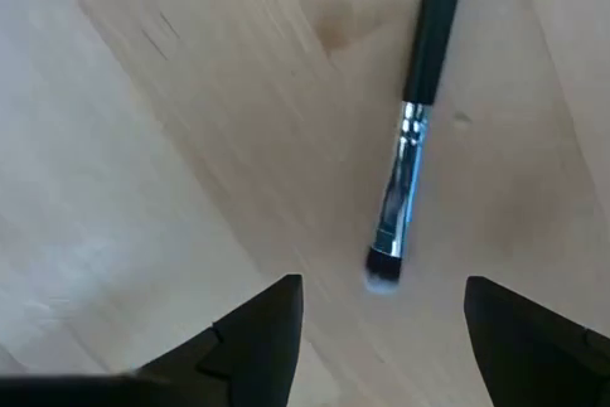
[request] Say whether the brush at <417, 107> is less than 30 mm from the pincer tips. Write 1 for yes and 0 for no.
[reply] 0
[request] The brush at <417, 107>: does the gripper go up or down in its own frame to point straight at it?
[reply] up
